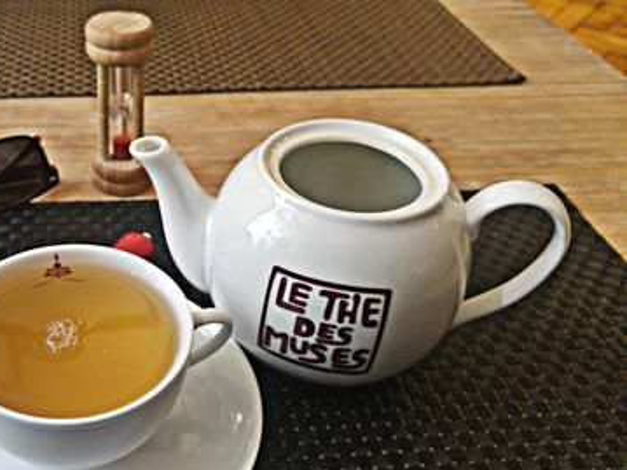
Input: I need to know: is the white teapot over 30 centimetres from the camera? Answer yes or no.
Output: Yes.
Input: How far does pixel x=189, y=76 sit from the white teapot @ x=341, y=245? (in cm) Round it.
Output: 33 centimetres.
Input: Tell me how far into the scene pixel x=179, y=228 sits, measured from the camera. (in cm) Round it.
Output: 55 centimetres.
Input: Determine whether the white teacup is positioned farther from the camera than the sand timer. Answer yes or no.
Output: No.
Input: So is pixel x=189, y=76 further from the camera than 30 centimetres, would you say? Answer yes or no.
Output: Yes.
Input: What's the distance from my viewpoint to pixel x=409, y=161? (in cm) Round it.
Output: 52 centimetres.
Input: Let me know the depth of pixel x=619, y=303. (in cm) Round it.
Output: 59 centimetres.
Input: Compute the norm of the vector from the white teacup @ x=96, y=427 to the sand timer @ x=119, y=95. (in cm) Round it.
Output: 27 centimetres.
